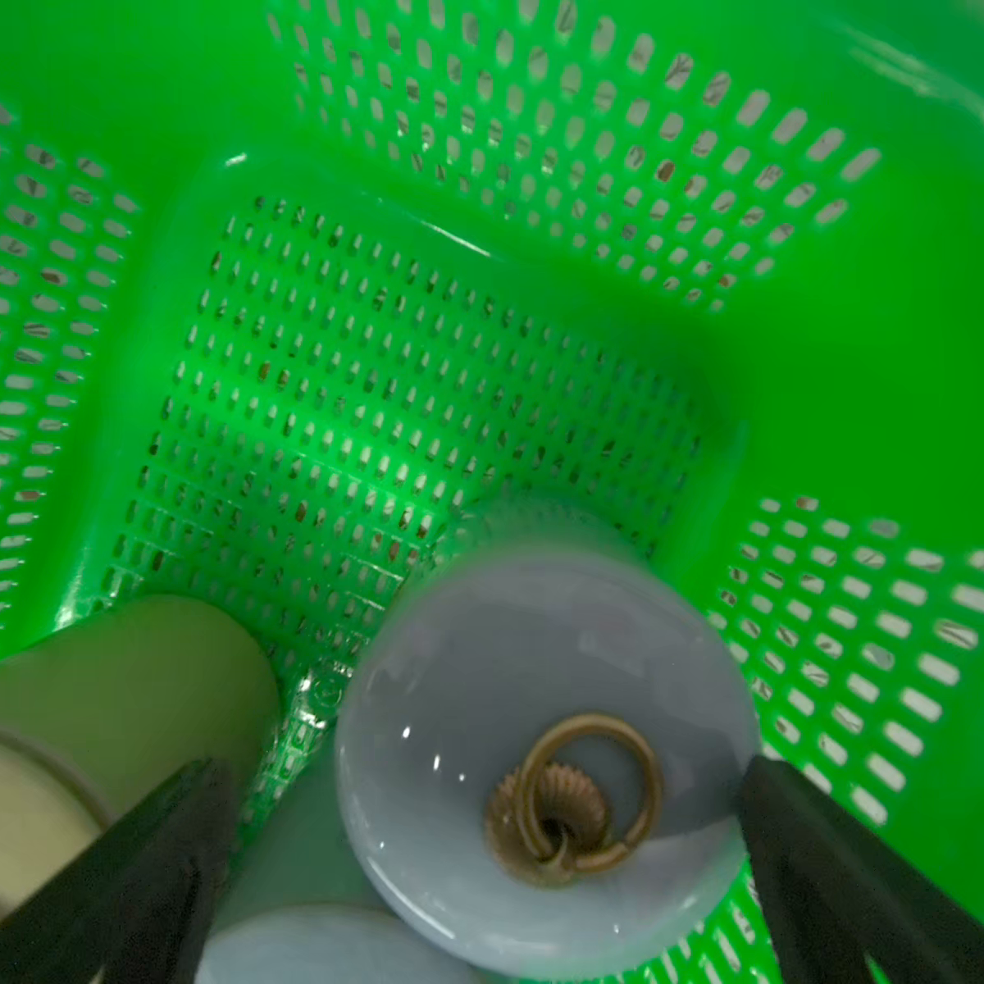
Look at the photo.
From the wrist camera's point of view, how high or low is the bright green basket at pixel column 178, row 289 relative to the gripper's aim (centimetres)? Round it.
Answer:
Up by 6 cm.
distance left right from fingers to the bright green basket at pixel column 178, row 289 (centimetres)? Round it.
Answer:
Left by 10 cm.
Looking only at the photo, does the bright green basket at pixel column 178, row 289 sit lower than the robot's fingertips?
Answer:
No.
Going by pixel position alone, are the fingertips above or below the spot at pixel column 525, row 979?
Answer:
Above.
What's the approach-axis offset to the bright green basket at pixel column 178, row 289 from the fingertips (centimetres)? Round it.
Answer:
12 cm.
